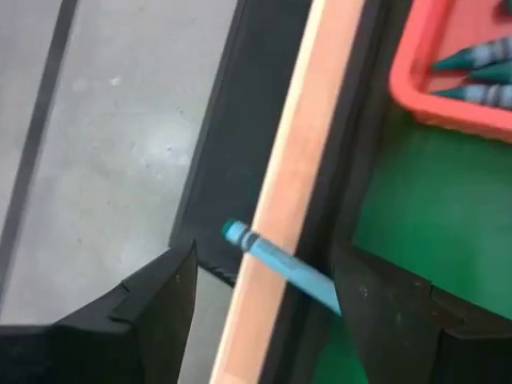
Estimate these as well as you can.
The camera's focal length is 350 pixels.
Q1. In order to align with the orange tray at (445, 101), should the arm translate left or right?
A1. Right

